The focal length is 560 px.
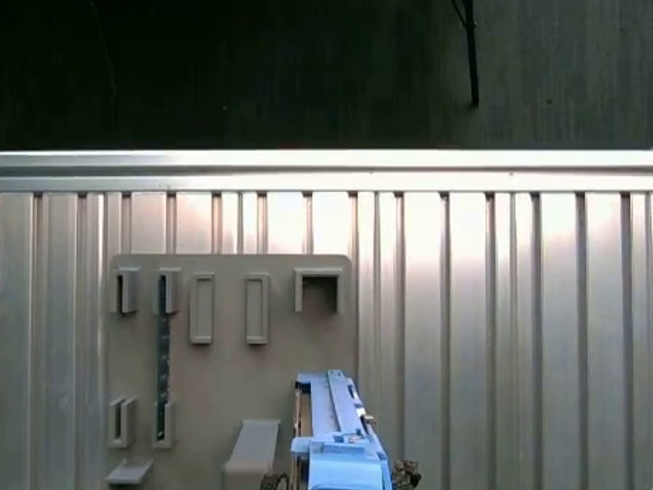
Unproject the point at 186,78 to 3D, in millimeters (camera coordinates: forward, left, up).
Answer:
(1310, 328, 388)

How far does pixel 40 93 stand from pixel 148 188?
1018 millimetres

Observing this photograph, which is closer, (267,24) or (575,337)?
(575,337)

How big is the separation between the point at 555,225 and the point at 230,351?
0.989ft

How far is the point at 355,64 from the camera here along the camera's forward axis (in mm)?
1321

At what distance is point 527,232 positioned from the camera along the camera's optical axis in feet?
1.629

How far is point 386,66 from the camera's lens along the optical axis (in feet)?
4.340

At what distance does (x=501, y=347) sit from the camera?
49.0 cm

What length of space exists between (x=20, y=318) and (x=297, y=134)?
2.990 ft

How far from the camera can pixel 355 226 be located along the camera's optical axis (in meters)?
0.492

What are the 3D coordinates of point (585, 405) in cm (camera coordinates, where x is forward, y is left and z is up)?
(48.9, -22.4, -13.9)

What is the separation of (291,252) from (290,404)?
0.129 meters

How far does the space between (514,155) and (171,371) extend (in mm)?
350

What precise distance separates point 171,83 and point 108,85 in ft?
0.489

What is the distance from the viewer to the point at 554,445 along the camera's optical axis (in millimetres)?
486

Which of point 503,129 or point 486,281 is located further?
point 503,129

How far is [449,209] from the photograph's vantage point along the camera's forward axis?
49.6 cm

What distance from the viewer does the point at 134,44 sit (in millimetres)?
1315

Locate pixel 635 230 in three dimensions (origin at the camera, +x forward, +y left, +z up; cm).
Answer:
(50.0, -26.9, 1.2)

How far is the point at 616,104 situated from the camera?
1335mm
